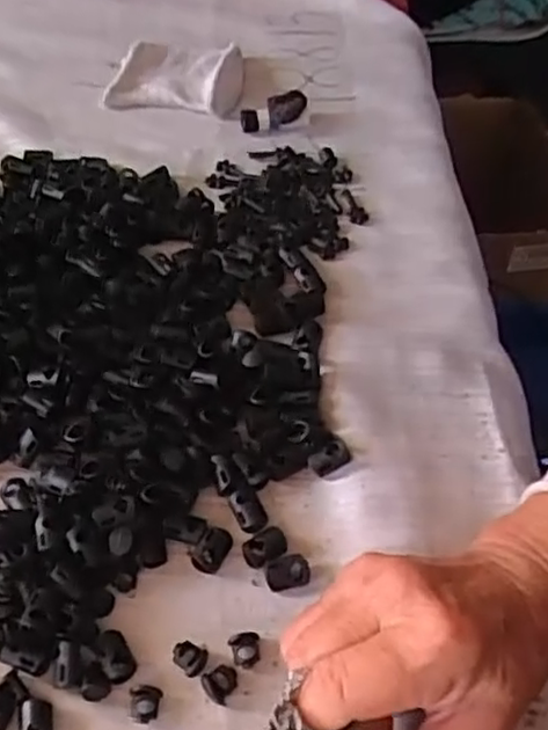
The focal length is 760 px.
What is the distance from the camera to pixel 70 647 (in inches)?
12.01

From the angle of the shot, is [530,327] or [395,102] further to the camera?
[530,327]

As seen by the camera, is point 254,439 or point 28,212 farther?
point 28,212

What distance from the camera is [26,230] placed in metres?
0.432

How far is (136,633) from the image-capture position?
0.326 meters

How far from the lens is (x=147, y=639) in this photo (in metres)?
0.325

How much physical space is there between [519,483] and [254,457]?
0.414 ft

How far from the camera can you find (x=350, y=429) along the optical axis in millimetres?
383

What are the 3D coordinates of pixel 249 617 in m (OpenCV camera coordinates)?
(-0.011, 0.109, 0.332)

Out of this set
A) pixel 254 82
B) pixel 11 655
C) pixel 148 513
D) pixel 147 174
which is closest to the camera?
pixel 11 655

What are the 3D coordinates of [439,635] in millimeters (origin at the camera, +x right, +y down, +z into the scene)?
(53, 88, 254)

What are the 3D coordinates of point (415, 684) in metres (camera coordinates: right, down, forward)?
(0.045, 0.103, 0.252)

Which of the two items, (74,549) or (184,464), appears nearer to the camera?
(74,549)

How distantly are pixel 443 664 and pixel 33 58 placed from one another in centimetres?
52.1

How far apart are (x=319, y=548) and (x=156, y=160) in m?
0.285

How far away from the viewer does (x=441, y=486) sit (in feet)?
1.210

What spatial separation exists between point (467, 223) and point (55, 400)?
25.8 centimetres

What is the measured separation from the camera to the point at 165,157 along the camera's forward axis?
0.503 m

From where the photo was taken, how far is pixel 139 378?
0.389 metres

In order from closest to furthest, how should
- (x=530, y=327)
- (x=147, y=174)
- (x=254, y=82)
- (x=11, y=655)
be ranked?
(x=11, y=655), (x=147, y=174), (x=254, y=82), (x=530, y=327)

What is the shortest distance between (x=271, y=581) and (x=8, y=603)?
0.114 meters

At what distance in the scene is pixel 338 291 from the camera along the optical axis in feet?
1.418

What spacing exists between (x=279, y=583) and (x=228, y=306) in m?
0.156
